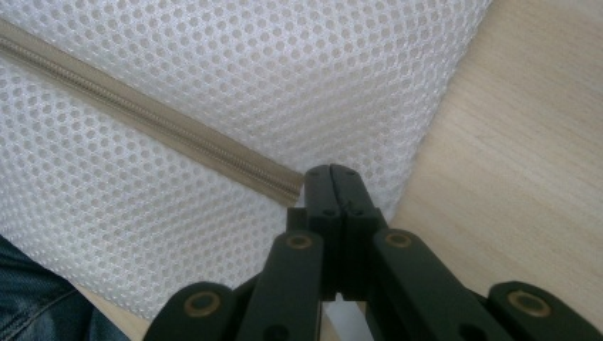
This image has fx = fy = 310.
depth reading for the surface at (509, 57): 9.8 centimetres
line length the surface at (343, 273) to the zipper at (142, 118): 9.3 centimetres
which nearer the surface at (222, 110) or the surface at (343, 273): the surface at (343, 273)
nearer to lens (the surface at (491, 321) / the surface at (452, 235)): the surface at (491, 321)
